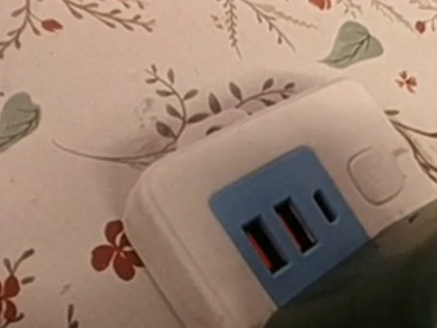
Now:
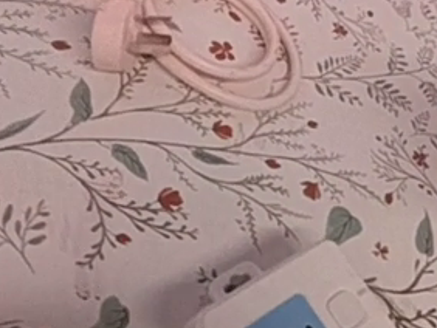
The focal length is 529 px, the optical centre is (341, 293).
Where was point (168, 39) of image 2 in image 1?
out of view
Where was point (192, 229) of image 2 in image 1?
[149, 20]
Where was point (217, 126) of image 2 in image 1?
out of view
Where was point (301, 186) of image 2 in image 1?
out of view
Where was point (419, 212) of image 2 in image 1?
out of view
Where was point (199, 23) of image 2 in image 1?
out of view
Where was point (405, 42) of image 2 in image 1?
out of view
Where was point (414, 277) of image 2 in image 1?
out of view
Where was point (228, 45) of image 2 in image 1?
out of view
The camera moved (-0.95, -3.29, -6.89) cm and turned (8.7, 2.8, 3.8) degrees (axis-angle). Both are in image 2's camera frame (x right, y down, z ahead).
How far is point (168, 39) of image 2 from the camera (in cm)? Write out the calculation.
Match in image 1: out of view, so can't triangulate
Depth by eye ≈ 22.9 cm
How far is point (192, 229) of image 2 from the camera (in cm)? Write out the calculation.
Match in image 1: (149, 20)
Lens distortion: too large to triangulate
Depth by eye ≈ 22.6 cm
